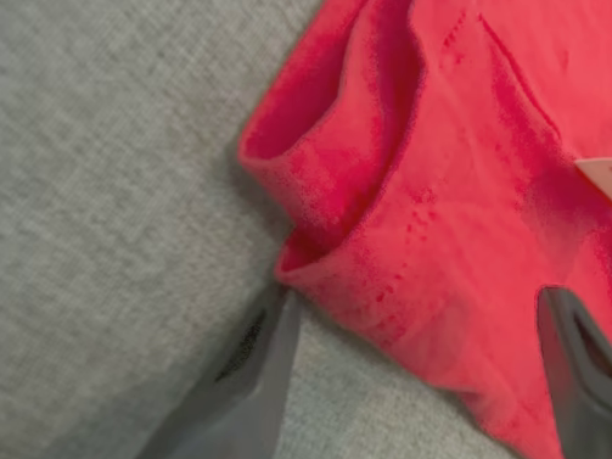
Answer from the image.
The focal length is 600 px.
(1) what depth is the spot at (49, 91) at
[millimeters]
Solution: 77mm.
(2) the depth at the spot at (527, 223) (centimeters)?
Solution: 13.4cm.
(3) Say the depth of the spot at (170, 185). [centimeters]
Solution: 8.7cm.
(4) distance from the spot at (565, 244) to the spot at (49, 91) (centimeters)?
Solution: 11.9cm.
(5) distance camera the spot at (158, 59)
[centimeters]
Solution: 8.6cm.
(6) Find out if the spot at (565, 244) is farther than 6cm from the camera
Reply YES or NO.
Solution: YES.
